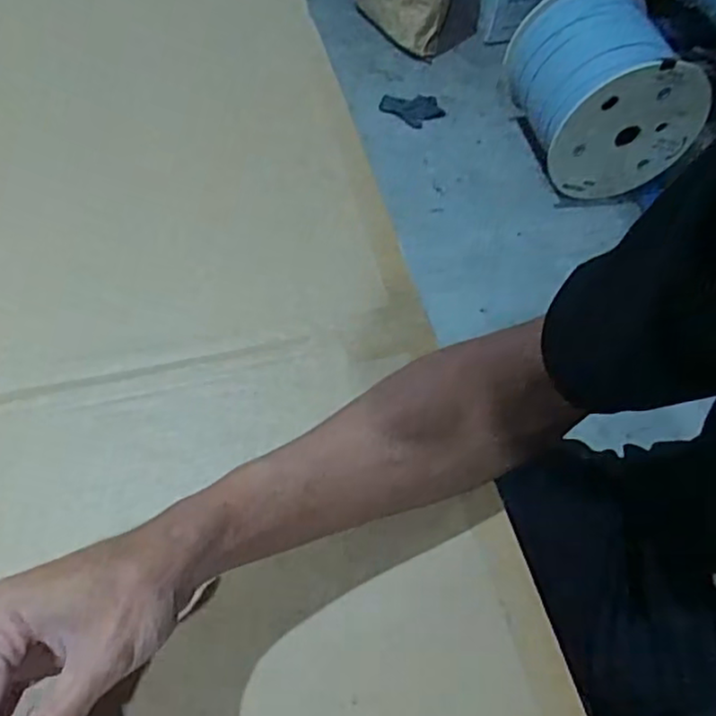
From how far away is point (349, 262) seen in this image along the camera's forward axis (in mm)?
551

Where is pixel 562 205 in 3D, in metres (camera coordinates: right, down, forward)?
(0.474, -0.353, 1.636)

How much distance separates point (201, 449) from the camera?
18.32 inches

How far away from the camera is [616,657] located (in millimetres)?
462

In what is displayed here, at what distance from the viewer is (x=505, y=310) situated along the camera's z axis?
4.727 feet

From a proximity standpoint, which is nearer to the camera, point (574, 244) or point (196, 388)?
point (196, 388)

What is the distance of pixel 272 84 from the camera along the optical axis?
0.68 meters

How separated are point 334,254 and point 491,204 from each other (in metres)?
1.14

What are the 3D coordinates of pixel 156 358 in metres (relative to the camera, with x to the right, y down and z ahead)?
(-0.147, 0.000, 0.495)

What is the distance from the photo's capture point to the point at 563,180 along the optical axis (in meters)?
1.55

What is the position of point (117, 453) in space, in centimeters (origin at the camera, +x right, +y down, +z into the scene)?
(-16.3, 6.5, 45.7)

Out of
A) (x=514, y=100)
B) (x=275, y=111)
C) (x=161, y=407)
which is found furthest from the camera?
(x=514, y=100)

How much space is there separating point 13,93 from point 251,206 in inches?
11.82

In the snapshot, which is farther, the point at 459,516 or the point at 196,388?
the point at 196,388

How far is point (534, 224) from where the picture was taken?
5.251ft

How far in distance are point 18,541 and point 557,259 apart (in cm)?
132.8

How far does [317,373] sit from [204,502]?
0.17 m

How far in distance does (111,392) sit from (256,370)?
0.10 meters

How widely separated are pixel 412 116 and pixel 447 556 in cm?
150.3

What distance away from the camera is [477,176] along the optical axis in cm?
165.6

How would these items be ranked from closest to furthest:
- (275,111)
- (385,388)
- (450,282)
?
(385,388) < (275,111) < (450,282)

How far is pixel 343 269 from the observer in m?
0.55

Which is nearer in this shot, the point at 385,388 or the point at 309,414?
the point at 385,388
